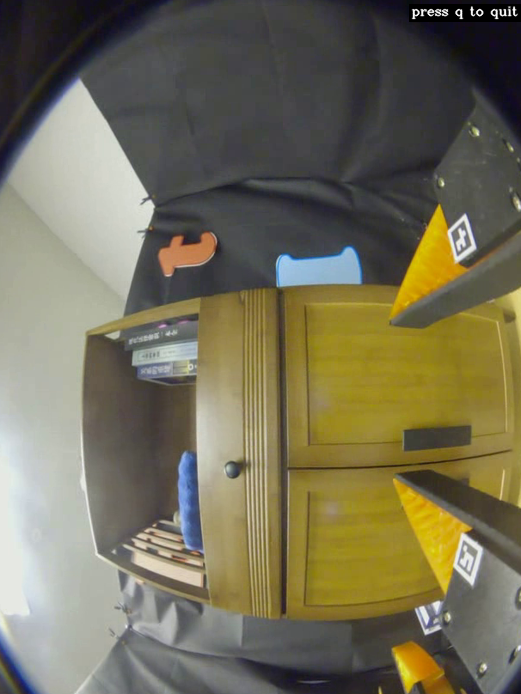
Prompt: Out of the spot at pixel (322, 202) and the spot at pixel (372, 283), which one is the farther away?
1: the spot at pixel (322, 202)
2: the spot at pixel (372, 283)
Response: 1

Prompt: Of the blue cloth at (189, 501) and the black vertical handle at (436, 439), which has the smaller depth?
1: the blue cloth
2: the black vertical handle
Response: 2

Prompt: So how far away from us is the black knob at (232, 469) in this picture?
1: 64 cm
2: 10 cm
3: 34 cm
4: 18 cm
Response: 3

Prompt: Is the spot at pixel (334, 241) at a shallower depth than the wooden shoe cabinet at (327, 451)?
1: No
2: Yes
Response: 1

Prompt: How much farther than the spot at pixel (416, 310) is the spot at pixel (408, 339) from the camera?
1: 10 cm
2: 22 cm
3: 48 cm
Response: 2

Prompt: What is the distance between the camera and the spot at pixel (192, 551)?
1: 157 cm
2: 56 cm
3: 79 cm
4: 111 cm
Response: 2

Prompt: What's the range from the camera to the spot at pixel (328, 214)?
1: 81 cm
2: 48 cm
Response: 1

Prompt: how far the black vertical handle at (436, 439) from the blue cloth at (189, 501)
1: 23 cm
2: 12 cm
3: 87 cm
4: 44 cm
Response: 4

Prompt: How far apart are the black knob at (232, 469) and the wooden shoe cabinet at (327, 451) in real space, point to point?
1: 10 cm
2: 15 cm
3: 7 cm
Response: 2

